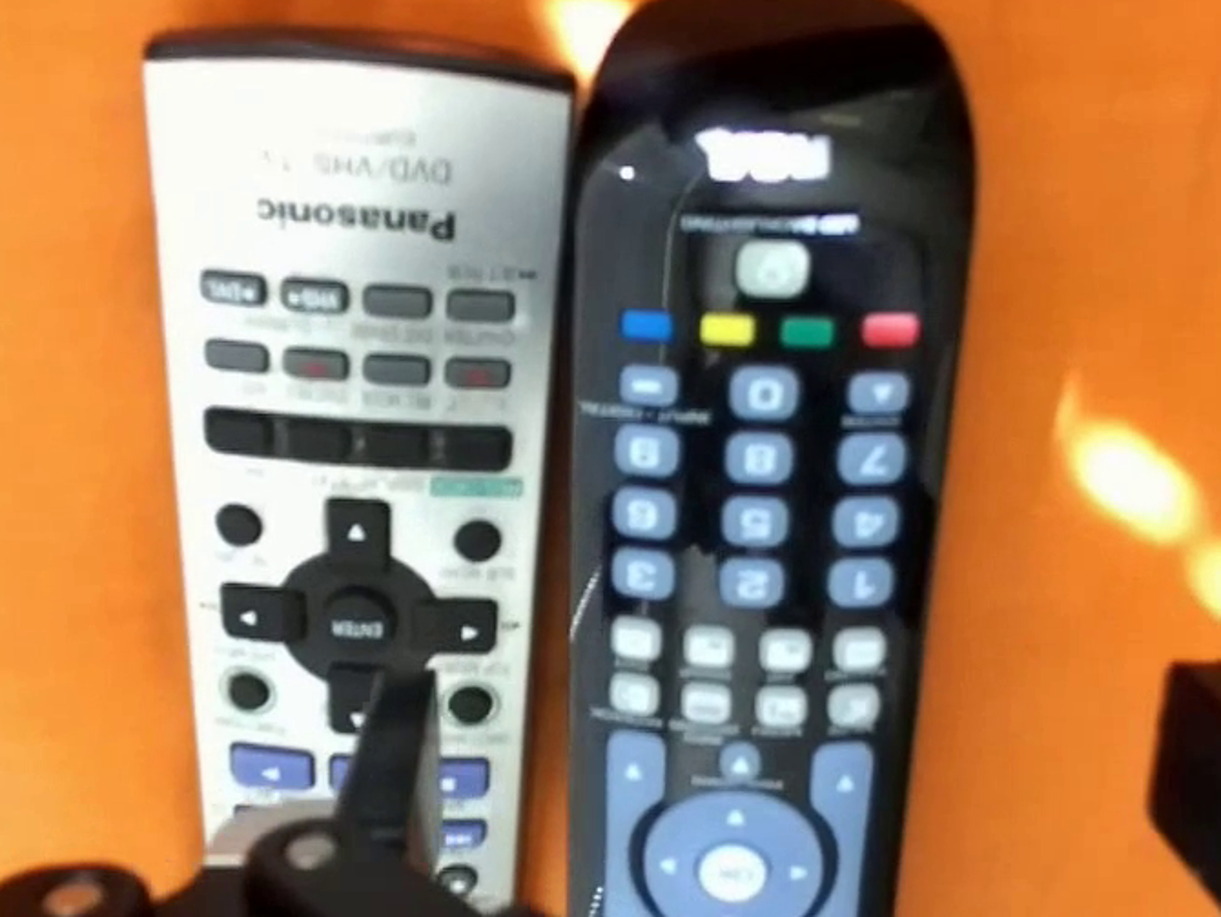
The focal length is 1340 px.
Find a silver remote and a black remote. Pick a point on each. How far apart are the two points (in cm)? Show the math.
Silver remote: at (354, 150), depth ≈ 15.6 cm
Black remote: at (775, 164), depth ≈ 15.9 cm
Difference across the image ≈ 5.0 cm
Depth difference = 15.9 − 15.6 = 0.3 cm
Straight-line distance = √(difference across the image² + depth difference²) = √(5.0² + 0.3²) = 5.0 cm
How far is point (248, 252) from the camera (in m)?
0.162
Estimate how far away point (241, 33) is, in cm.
15.5
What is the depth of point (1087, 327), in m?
0.186
